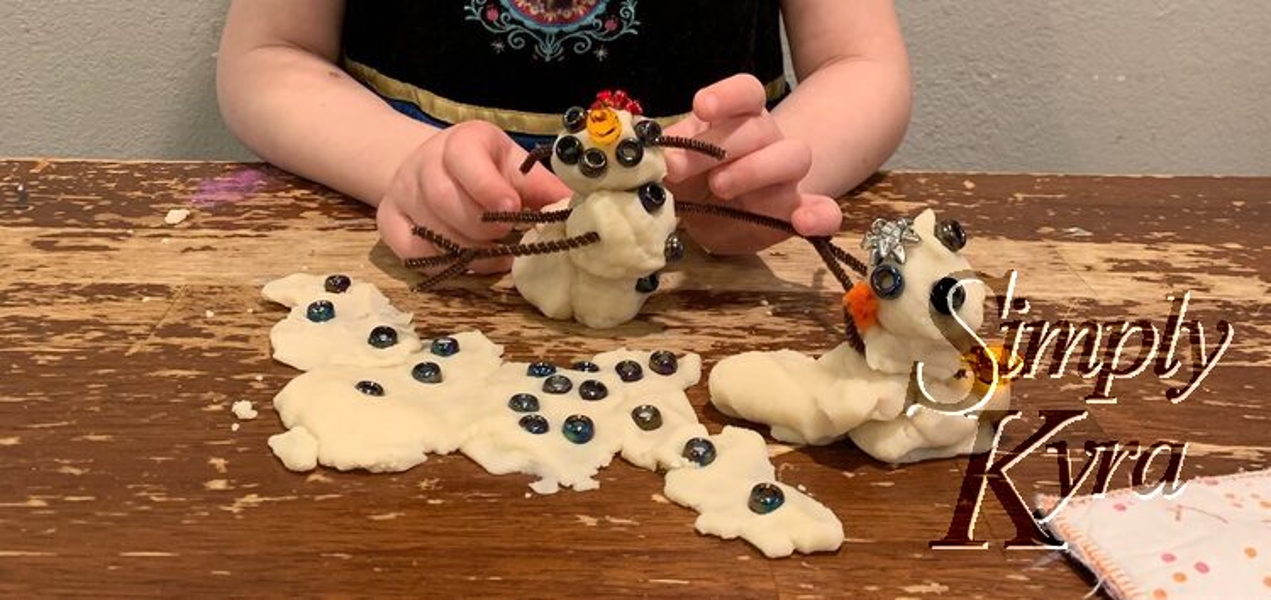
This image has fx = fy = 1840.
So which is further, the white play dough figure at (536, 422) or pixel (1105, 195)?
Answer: pixel (1105, 195)
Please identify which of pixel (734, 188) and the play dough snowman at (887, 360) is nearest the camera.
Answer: the play dough snowman at (887, 360)
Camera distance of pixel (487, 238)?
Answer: 62.6 cm
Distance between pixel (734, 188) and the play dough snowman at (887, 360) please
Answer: 10.8 cm
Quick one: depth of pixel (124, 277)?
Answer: 62.5 cm
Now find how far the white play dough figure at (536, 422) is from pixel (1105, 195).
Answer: 30.7 cm
